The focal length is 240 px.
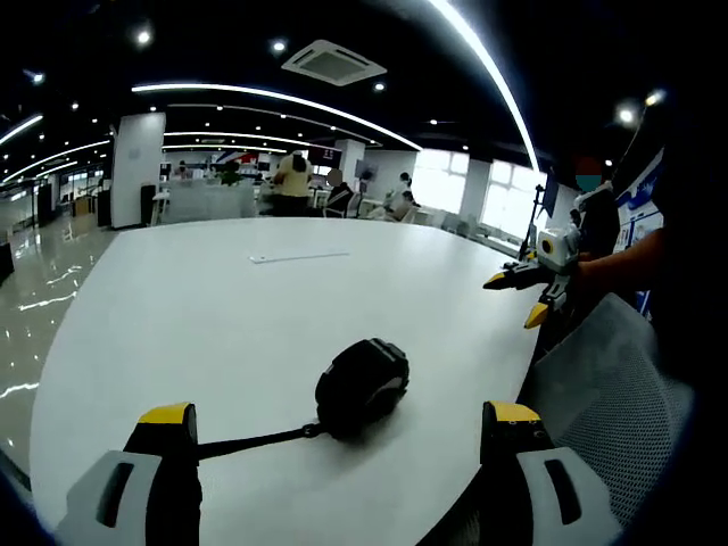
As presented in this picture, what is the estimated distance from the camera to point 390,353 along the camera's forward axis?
195mm

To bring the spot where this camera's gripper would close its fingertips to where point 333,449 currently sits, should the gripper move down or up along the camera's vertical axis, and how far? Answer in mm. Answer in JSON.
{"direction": "down", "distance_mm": 85}

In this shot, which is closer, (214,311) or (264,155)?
(214,311)

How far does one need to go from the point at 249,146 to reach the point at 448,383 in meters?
7.287

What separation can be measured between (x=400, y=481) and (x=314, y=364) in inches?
6.72

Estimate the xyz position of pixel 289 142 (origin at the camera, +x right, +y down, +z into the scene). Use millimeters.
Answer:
(-1757, -4187, 5810)

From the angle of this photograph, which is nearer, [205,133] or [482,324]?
[482,324]

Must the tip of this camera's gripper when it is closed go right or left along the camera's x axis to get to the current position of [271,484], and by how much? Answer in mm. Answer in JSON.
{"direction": "left", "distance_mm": 67}

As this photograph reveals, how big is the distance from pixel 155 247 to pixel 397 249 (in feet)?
2.786

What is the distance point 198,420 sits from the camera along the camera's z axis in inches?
6.75

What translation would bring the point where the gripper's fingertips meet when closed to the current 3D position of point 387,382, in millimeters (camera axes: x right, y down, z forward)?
(25, 16, 66)

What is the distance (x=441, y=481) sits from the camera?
0.155m

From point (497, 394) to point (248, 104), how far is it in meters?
5.603

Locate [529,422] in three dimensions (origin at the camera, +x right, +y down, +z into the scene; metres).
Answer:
(0.075, 0.056, 0.069)

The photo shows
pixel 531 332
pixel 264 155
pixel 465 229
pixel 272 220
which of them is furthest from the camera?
pixel 264 155

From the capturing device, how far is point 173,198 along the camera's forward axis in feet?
2.978

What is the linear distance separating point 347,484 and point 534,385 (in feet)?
1.093

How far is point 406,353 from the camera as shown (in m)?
0.331

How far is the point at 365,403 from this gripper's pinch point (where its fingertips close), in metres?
0.069

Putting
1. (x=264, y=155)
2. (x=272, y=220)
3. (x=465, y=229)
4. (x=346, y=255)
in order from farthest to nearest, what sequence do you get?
1. (x=264, y=155)
2. (x=465, y=229)
3. (x=272, y=220)
4. (x=346, y=255)

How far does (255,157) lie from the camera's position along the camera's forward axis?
5.565 metres

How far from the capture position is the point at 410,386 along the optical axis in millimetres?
271

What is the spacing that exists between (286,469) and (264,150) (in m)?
7.256

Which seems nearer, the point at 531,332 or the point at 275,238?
the point at 531,332

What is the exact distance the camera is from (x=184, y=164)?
4668mm

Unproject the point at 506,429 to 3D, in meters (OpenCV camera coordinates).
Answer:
(0.062, 0.056, 0.070)

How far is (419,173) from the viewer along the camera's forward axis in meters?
6.150
